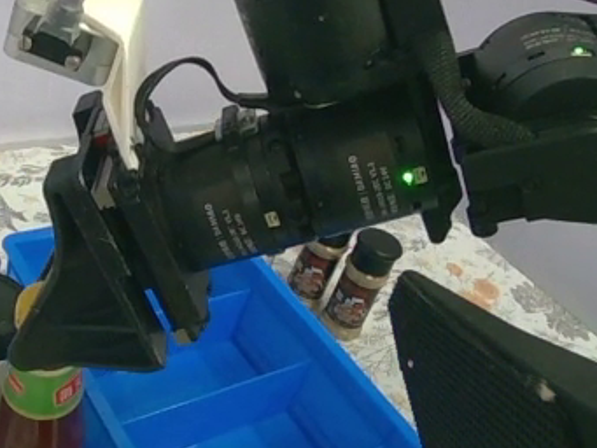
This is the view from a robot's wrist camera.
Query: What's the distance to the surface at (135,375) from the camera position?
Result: Somewhere near 0.590 meters.
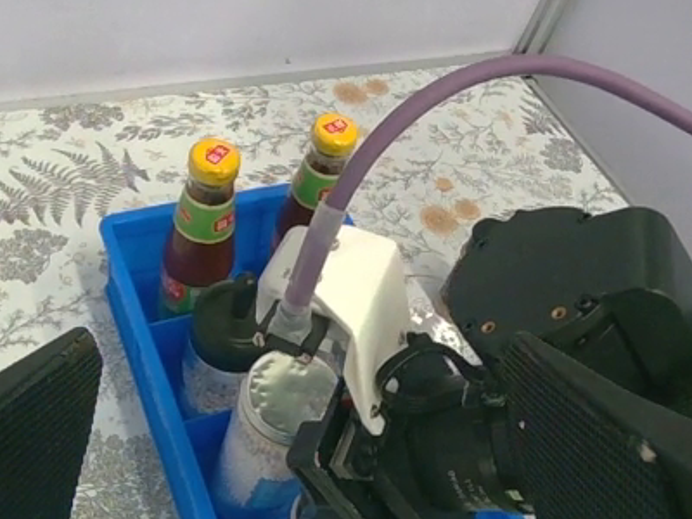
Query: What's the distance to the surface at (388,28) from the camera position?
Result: Somewhere near 0.902 meters.
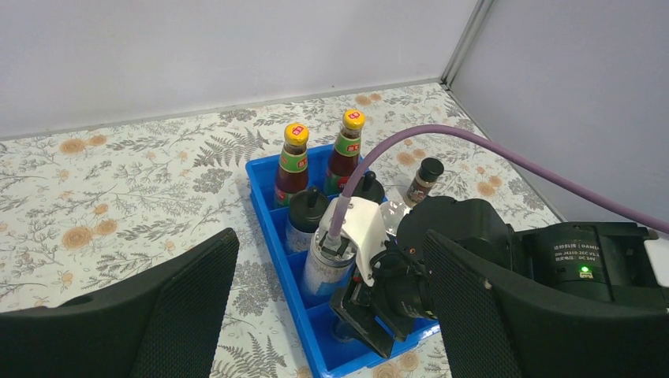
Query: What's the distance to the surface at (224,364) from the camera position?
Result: Somewhere near 0.450 meters.
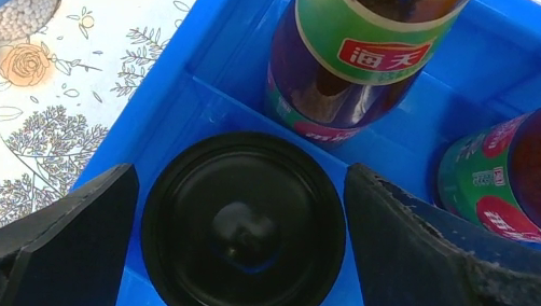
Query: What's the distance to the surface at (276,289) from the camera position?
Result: Somewhere near 0.137 meters.
